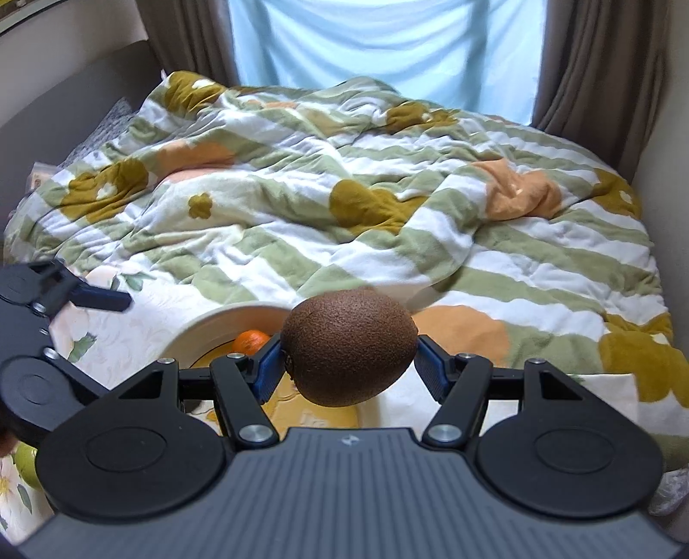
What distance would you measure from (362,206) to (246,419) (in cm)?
54.3

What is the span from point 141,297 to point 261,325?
17.0 centimetres

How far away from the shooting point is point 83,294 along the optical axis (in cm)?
17.8

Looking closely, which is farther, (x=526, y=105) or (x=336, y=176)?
(x=526, y=105)

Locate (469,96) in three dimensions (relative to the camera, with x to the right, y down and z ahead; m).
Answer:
(0.480, -0.666, 1.085)

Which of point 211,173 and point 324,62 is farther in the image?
point 324,62

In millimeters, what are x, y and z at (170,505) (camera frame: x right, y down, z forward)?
(-27, 37, 33)

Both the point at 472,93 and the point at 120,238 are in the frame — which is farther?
the point at 472,93

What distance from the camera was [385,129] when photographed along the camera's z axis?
2.831 ft

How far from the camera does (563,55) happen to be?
0.716 metres

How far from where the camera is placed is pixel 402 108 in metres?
0.882

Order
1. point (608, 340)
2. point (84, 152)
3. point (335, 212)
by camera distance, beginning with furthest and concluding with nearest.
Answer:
1. point (84, 152)
2. point (335, 212)
3. point (608, 340)

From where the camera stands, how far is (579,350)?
0.347m

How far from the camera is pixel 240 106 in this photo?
2.666 ft

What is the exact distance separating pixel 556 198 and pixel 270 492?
0.759m

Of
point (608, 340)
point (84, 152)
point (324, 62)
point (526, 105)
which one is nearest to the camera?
point (608, 340)

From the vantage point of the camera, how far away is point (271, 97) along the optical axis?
1.016m

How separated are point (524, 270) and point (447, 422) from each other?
1.840 feet

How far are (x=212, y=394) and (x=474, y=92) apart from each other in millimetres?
1332

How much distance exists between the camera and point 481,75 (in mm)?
1007

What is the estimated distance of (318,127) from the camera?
2.675 ft

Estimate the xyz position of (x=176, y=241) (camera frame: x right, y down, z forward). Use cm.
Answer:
(-37.1, -4.9, 62.3)

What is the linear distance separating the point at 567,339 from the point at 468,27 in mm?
1115
